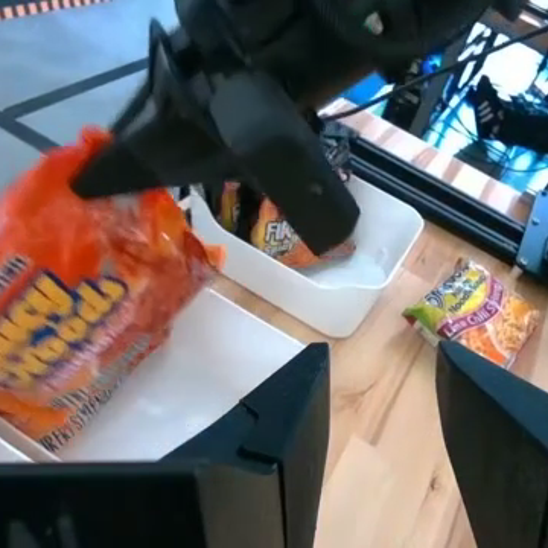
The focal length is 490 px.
Checking alignment with the orange Saucy Noodle packet at pixel [19, 326]: does the arm go left or right?
left
How far away along the pointing direction is the orange Saucy Noodle packet at pixel [19, 326] from the gripper fingertips (metres)?
approximately 0.108 meters
